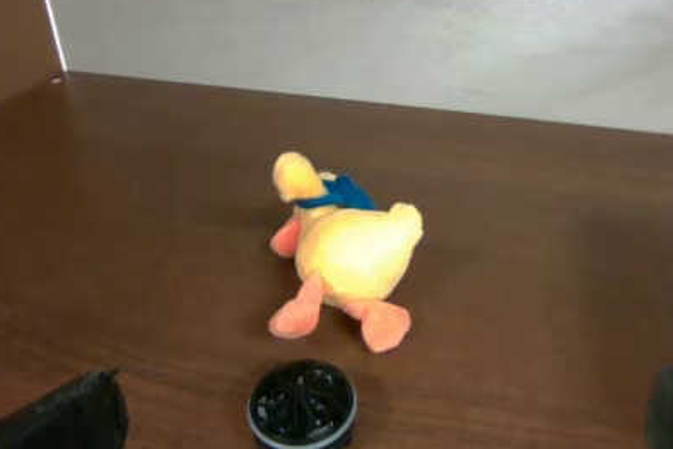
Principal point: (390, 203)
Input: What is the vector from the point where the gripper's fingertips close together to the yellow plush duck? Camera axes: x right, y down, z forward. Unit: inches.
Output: (-0.9, -0.4, 9.0)
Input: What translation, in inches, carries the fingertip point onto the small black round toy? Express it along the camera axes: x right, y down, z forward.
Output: (-1.6, 2.4, 6.5)
